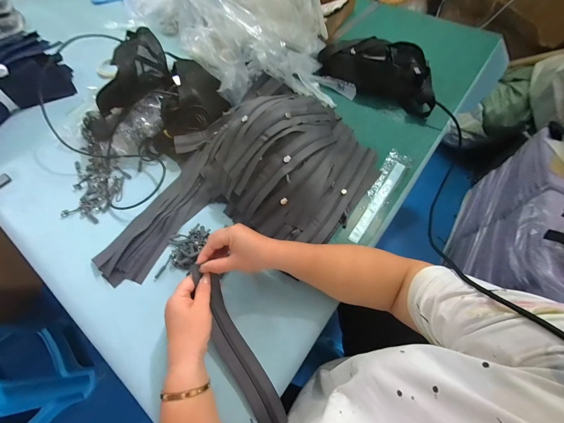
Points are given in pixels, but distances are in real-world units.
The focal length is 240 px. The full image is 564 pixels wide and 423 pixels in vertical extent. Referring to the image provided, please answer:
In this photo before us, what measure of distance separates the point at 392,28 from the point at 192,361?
132.9 centimetres

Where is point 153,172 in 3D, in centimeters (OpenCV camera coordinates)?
(-29.1, -8.9, 55.1)

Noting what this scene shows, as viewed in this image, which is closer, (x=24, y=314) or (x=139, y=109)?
(x=139, y=109)

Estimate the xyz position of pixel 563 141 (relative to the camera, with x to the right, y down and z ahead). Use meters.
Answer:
(1.021, -0.253, 0.879)

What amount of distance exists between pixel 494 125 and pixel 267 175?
4.393 feet

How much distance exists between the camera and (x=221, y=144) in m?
0.48

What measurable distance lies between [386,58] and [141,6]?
77.6cm

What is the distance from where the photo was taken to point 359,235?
0.45m

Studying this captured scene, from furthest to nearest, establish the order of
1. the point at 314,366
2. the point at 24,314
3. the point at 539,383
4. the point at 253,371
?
the point at 24,314 → the point at 314,366 → the point at 253,371 → the point at 539,383

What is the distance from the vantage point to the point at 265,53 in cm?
51.7

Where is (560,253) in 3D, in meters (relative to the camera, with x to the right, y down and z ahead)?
(0.744, 0.111, 0.647)

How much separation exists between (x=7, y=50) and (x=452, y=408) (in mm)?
1087

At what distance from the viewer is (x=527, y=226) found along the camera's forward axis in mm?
769

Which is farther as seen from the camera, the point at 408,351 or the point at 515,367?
the point at 408,351

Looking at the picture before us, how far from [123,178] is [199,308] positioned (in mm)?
378

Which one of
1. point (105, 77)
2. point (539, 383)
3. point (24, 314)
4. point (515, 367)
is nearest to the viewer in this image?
point (539, 383)

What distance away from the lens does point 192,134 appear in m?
0.54

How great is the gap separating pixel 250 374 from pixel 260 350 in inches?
1.33

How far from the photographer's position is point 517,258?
2.337 feet

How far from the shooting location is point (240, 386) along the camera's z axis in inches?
13.74

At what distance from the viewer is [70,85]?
0.69 meters

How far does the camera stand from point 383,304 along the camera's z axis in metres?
0.35

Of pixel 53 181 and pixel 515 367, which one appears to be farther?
pixel 53 181
